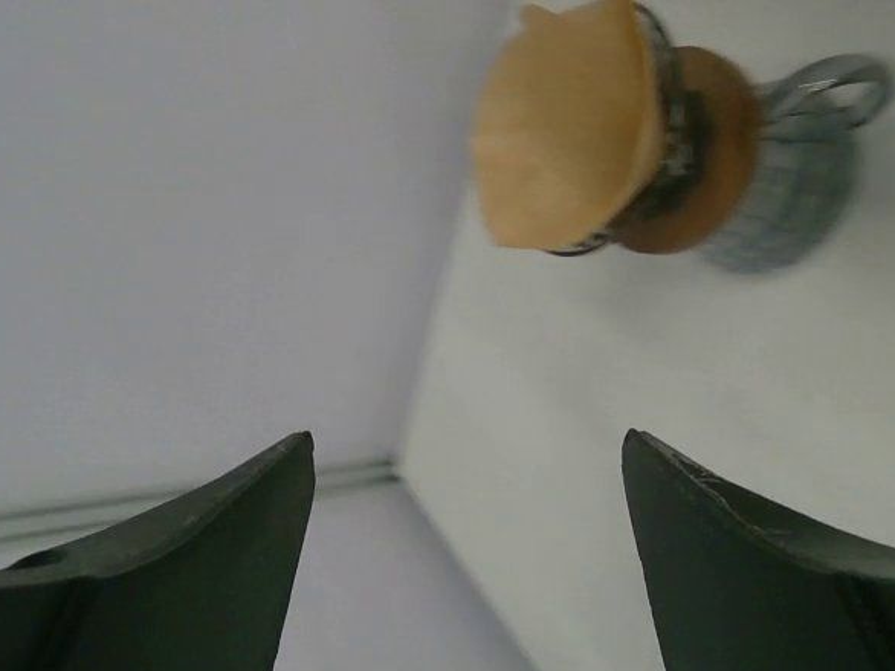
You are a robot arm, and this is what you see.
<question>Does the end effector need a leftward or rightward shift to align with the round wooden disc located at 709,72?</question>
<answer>Looks like right.</answer>
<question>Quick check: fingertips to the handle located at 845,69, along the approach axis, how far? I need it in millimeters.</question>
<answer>Approx. 188mm.</answer>
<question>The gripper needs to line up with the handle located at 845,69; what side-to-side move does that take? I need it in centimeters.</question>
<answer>Around 16.6cm right.</answer>
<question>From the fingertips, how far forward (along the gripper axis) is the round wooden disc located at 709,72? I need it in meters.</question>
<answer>Around 0.204m to go.</answer>
